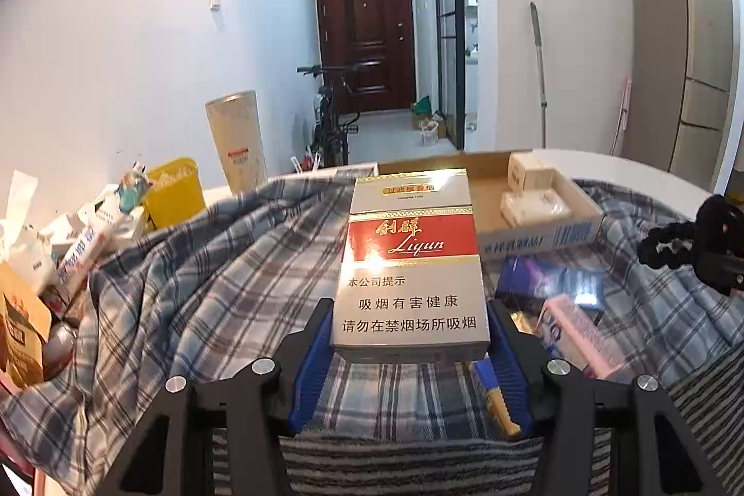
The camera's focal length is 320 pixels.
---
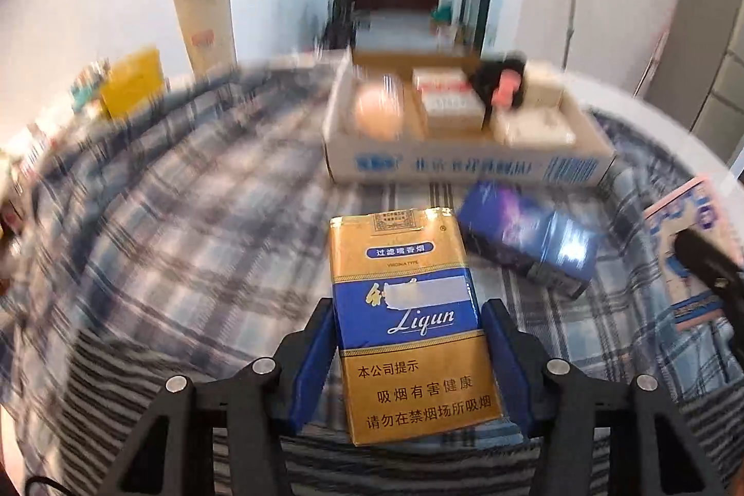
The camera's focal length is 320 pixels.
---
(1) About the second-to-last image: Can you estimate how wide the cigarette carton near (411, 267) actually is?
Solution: 0.053 m
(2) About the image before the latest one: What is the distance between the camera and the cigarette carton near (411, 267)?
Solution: 0.116 m
